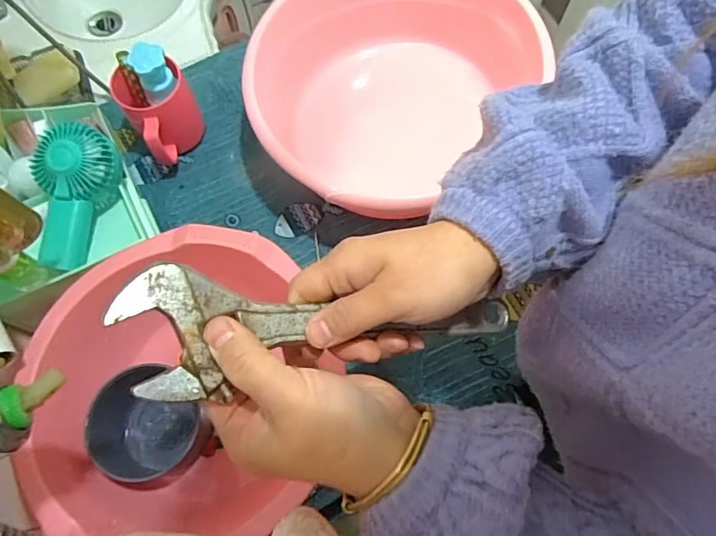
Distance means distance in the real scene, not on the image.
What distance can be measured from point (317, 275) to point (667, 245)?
0.543ft

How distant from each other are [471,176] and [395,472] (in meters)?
0.155

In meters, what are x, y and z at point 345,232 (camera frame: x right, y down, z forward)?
(-0.016, -0.044, 0.610)

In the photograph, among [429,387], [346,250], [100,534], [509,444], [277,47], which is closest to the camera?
[509,444]

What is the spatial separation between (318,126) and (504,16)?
0.848 feet

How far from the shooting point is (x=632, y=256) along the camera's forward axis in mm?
228

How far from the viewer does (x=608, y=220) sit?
265 mm

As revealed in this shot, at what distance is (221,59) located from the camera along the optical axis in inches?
27.04

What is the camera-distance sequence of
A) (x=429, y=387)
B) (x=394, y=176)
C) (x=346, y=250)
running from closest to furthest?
(x=346, y=250) < (x=429, y=387) < (x=394, y=176)

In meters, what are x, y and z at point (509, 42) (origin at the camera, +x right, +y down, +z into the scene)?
(0.186, -0.277, 0.603)

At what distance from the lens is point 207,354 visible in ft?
0.785

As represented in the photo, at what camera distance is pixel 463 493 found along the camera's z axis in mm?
218

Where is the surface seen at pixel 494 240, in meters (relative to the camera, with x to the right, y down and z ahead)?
(0.070, -0.014, 0.252)

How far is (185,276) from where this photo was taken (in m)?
0.240

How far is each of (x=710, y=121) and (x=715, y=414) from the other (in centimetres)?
12.0

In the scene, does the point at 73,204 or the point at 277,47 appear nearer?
the point at 73,204

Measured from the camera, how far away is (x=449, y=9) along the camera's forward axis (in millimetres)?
624

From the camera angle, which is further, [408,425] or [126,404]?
[126,404]

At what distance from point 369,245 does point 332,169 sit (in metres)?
0.395

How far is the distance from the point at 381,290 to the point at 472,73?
1.697 ft

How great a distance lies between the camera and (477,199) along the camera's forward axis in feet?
0.845

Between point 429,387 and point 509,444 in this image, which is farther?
point 429,387

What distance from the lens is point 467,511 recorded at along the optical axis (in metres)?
0.214
